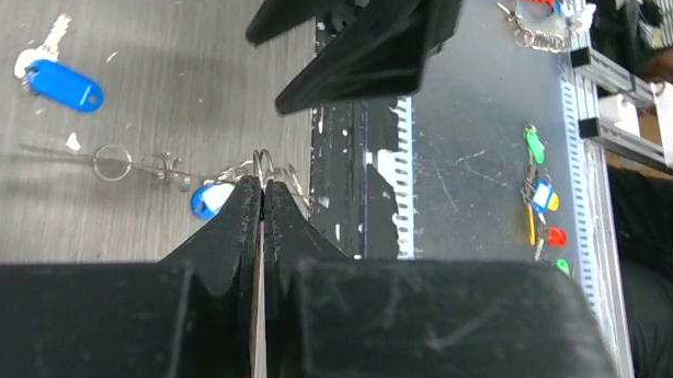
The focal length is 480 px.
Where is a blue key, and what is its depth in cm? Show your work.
Position in the image: (56, 82)
Edge pixels: (28, 70), (102, 102)
Span in pixels = sqrt((102 - 28)^2 + (102 - 70)^2) = 81 px
True span ≈ 4.8 cm
Depth = focal length * true span / span in pixels = 480 * 4.8 / 81 = 28.4 cm
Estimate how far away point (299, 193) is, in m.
0.392
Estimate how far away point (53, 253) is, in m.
0.281
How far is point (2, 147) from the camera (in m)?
0.277
